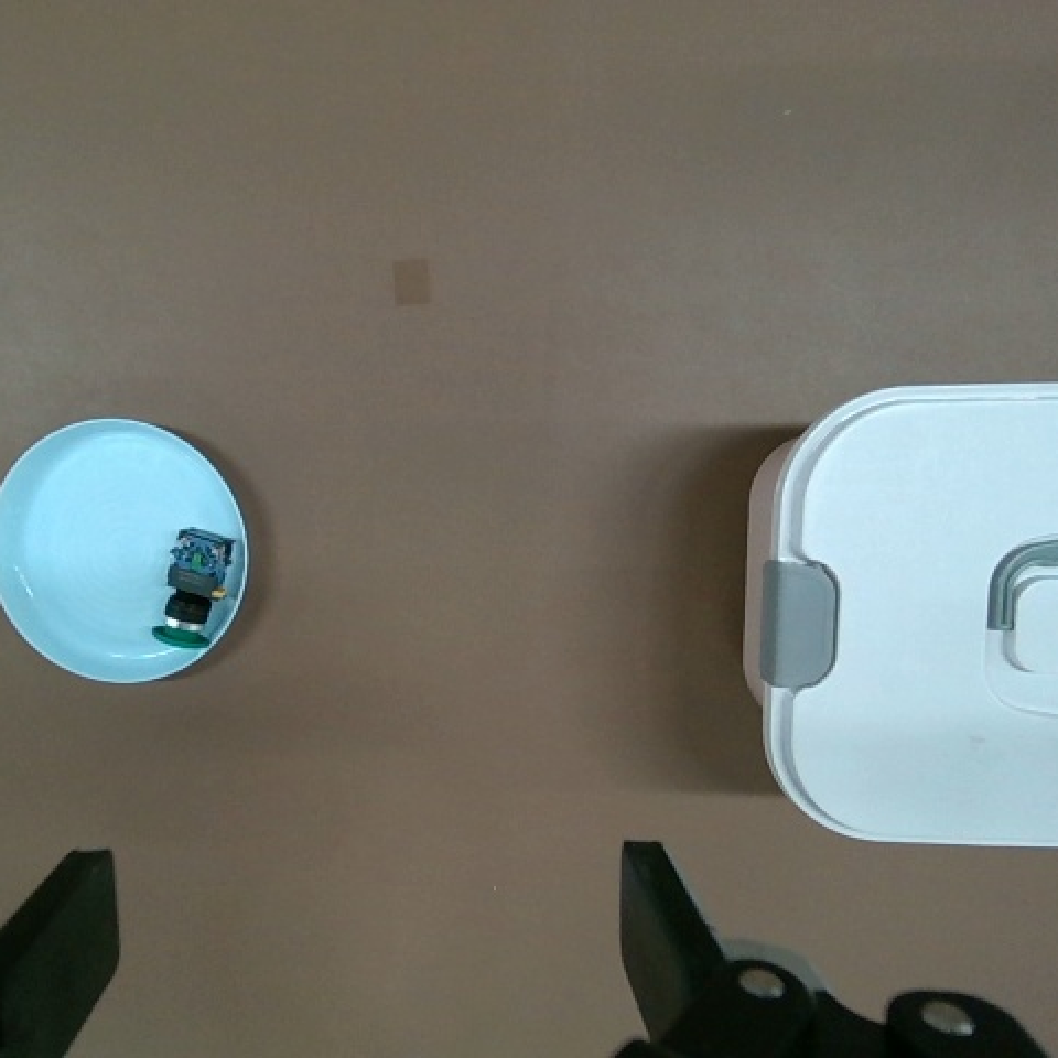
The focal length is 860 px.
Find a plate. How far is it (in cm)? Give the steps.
Position in the image: (91, 512)
Opposite edges: (117, 419), (117, 682)
Apparent size = 682 - 419 = 263 px
Physical size: about 18.5 cm
Depth = focal length * physical size / apparent size = 860 * 18.5 / 263 = 60.5 cm
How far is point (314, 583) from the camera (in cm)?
60.3
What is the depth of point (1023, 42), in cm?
53.0
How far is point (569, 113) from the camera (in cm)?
55.2
